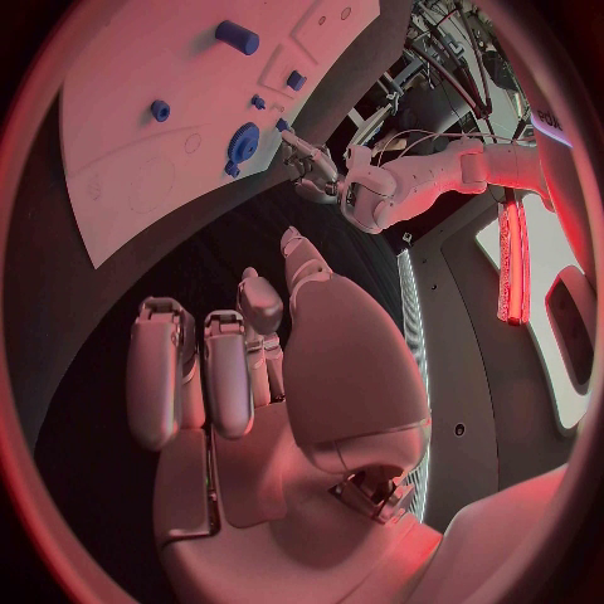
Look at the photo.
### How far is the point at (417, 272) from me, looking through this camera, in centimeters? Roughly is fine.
197 cm

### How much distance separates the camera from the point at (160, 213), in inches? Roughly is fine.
7 in

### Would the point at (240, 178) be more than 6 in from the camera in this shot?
yes

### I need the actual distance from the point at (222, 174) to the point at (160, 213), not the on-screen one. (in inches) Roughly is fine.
5 in

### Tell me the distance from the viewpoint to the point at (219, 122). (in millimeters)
155 mm

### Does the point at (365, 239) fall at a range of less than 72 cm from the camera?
no

